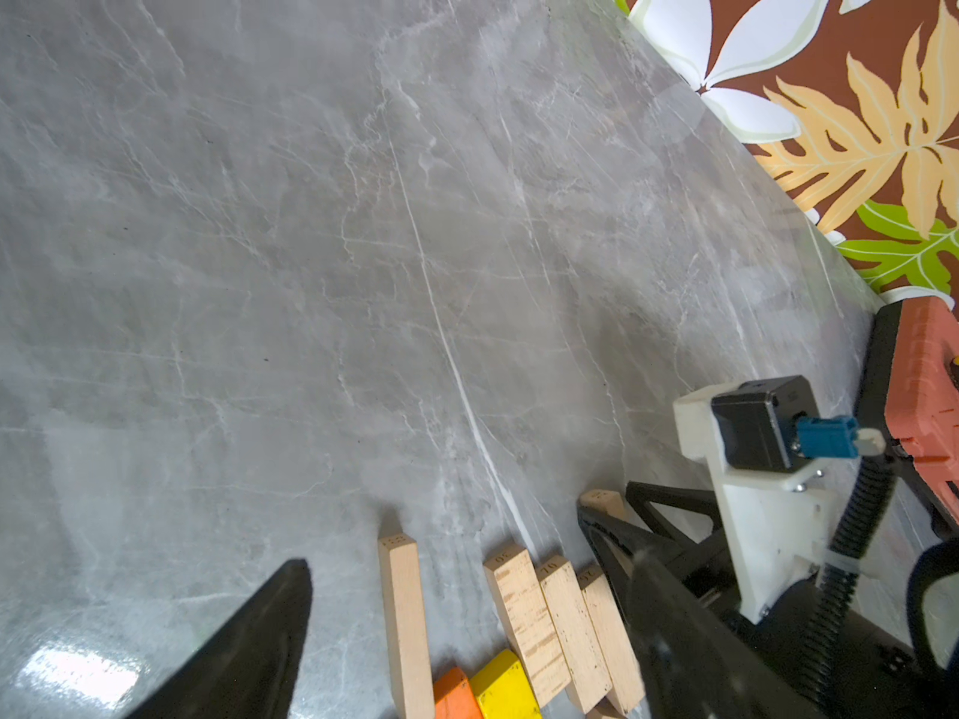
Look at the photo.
If the jaws kept going straight ahead, would they pass within 2 inches of the plain wood block near (412, 690)? -> no
If the jaws kept going straight ahead, would they pass within 2 inches of the plain wooden block near (512, 580)? -> no
State the lateral offset of the yellow block near (504, 695) with respect to the gripper tips. In inches, please. -> right by 0.8 inches
